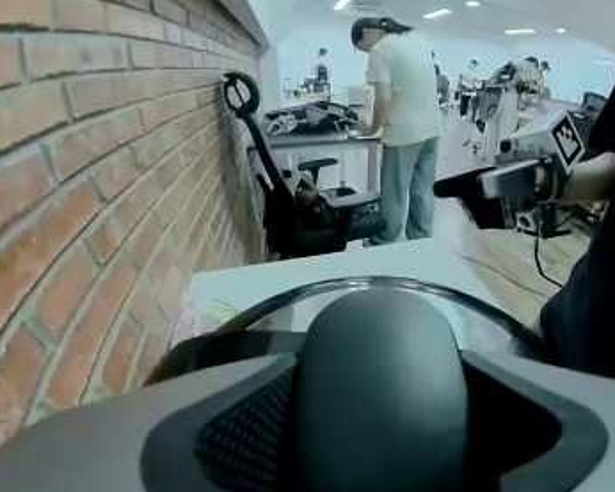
(1) From the camera's point of view, which is nearer: pixel (495, 261) or the point near (383, 407)? Tell me briefly.
Solution: That's the point near (383, 407).
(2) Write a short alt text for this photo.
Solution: A wide-angle view of a workshop-like room with a brick wall, an office chair and a person standing at a table.
(3) What's the range from the camera to pixel (164, 173) (cm)? Tell me briefly.
Solution: Estimated at 53.7 centimetres.
(4) Who's closer to the camera, pixel (260, 274) or pixel (509, 196)? Tell me briefly.
Solution: Pixel (509, 196).
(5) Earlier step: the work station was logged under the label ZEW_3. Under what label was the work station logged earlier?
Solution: ZEW_3
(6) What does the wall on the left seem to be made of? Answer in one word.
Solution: Brick
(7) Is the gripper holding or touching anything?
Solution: It's not clear from this view that the gripper is holding or touching anything.
